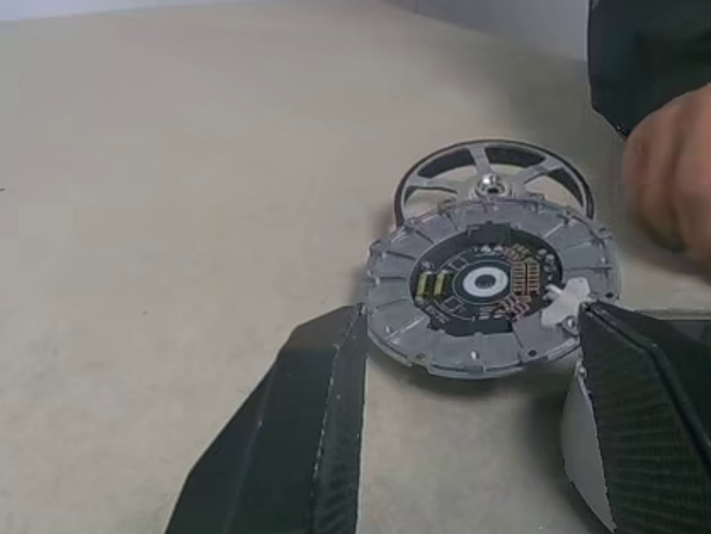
Camera distance of pixel (378, 514)? I need it in millimetres. Roughly is fine. Number only.

171

Tell me which of pixel (648, 94) and the lid at pixel (489, 284) sits nearer to the lens.

lid at pixel (489, 284)

what is distance of pixel (516, 517) to the camera
I need it in millimetres. Roughly is fine. Number only.

171

Which is the closer of the two, pixel (538, 528) or pixel (466, 160)?

pixel (538, 528)

Camera distance of pixel (662, 38)? I need it in millimetres. Roughly is fine. Number only.

326

